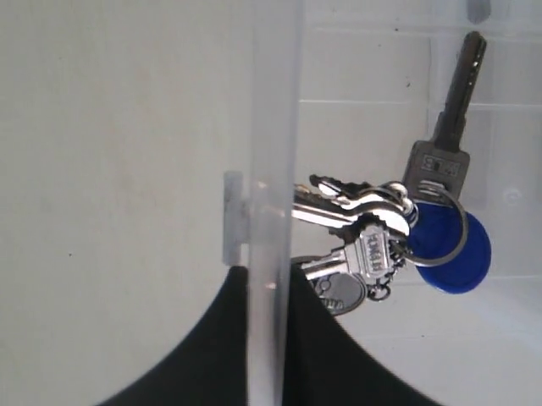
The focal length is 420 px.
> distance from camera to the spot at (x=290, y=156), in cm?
It's roughly 30.7cm from the lens.
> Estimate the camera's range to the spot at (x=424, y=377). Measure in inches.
Somewhere near 14.4in.
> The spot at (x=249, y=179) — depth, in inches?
Maybe 12.0in.
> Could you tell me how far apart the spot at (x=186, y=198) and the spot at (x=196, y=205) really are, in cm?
About 0.9cm apart.
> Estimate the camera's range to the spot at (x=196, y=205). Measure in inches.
Maybe 11.9in.
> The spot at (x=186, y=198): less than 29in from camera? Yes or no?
yes
